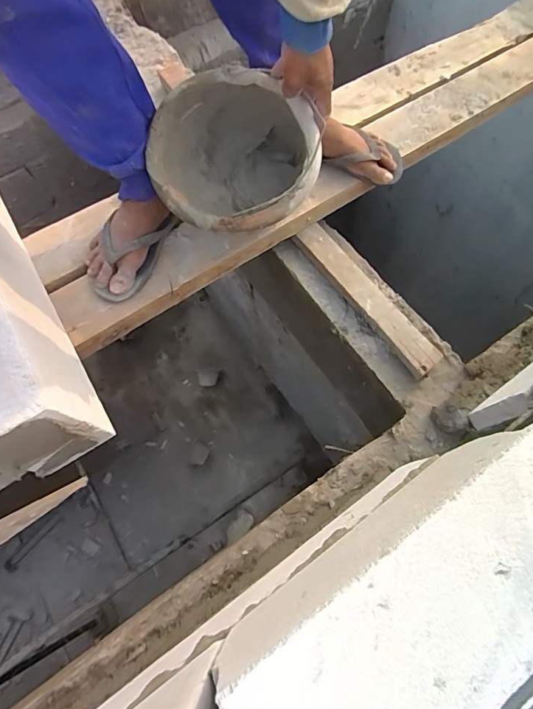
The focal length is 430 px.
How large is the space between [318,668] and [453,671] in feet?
0.26

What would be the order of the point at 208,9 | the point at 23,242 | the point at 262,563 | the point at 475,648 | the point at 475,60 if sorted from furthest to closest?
the point at 208,9
the point at 475,60
the point at 23,242
the point at 262,563
the point at 475,648

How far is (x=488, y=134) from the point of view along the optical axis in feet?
4.92

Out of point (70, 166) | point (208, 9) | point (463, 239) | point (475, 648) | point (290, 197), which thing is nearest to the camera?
point (475, 648)

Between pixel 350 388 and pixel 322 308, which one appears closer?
pixel 322 308

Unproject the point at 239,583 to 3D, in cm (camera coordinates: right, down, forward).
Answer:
(-3.5, 32.7, 67.4)

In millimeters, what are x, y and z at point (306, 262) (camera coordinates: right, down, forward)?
(81, -187, 844)

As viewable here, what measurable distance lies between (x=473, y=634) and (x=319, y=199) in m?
0.69

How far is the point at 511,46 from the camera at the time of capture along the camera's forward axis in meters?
0.89

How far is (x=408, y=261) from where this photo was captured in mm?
2441

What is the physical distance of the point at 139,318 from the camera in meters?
0.76

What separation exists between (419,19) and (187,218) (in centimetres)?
151.4

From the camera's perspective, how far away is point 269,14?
56.2 centimetres

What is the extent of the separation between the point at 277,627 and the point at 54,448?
338 millimetres

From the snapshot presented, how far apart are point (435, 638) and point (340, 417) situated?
1019mm

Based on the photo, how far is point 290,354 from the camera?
1374mm

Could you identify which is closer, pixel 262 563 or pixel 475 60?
pixel 262 563

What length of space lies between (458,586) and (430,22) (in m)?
1.87

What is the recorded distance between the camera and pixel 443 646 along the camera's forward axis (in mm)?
270

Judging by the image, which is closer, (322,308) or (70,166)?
(322,308)

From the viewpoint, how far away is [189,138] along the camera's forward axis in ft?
2.29

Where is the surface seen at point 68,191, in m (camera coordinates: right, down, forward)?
(-0.690, -0.586, 1.551)

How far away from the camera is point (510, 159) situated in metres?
1.49
